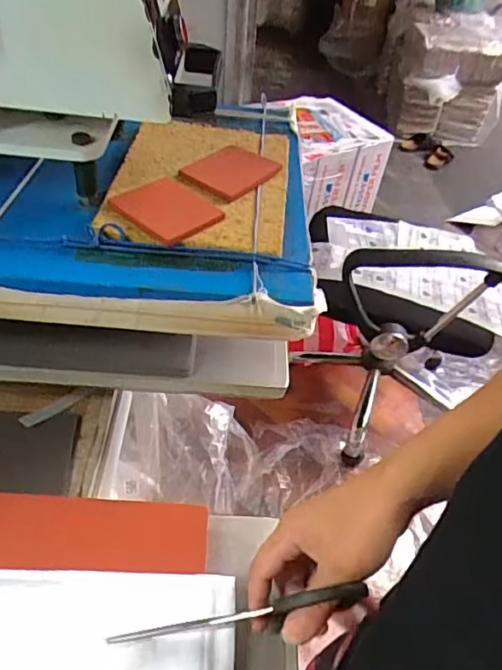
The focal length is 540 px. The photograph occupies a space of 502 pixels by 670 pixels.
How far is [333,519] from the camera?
14.77 inches

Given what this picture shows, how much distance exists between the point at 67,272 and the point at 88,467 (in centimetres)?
22.9

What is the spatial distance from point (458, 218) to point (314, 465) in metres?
1.172

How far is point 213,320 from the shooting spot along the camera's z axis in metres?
0.492

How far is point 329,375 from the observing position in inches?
72.42

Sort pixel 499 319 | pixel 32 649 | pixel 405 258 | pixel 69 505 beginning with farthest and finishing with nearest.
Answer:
1. pixel 499 319
2. pixel 405 258
3. pixel 69 505
4. pixel 32 649

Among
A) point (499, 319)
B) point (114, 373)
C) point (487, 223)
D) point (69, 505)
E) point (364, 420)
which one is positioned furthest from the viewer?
point (487, 223)

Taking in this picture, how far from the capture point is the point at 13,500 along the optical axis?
0.441 metres

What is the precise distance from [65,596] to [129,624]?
0.052m

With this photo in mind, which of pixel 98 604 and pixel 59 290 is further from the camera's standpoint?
pixel 59 290

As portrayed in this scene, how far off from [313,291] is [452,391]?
1.469 m

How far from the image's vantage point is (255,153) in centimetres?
64.4

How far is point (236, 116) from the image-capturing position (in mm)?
711

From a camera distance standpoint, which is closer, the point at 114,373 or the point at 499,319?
the point at 114,373

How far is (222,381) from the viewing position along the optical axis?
1.909 feet

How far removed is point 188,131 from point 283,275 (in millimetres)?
273

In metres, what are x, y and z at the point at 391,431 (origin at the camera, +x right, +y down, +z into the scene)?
(0.452, 0.309, 1.731)

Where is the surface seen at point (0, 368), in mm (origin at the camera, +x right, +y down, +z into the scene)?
(-264, 36, 568)

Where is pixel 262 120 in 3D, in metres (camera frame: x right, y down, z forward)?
(0.015, -0.284, 0.712)

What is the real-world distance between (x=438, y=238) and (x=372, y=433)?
63.6cm

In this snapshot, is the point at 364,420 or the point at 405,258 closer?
the point at 405,258

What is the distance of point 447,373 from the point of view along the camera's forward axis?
187.5cm

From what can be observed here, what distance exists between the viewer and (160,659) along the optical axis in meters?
0.375
